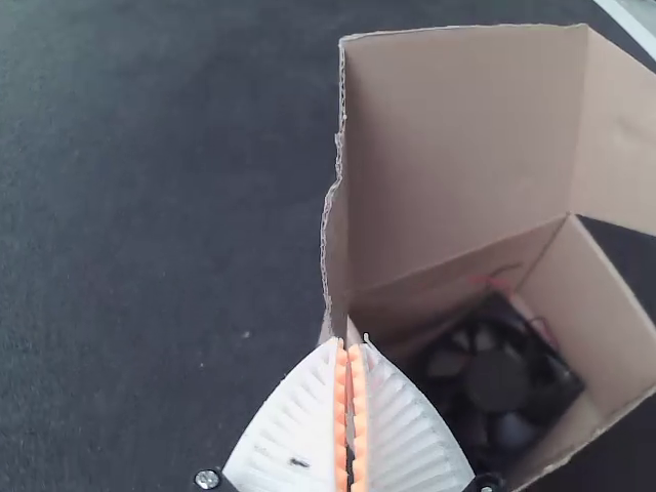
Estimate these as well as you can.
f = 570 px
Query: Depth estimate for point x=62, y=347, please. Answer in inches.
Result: Around 12.6 inches.
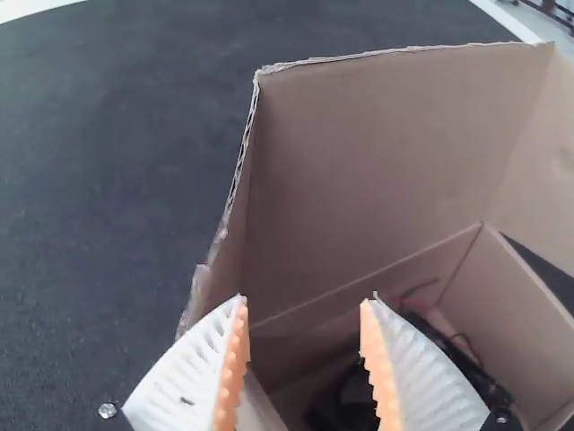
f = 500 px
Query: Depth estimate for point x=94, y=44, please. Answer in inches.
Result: Around 20.3 inches.
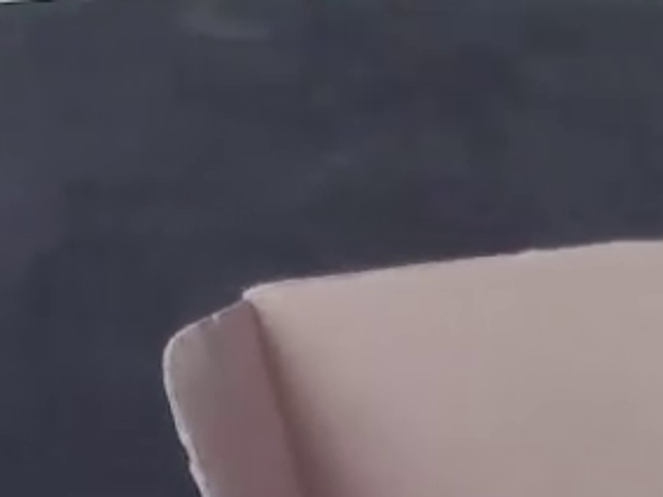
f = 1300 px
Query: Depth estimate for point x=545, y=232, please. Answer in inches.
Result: Around 25.9 inches.
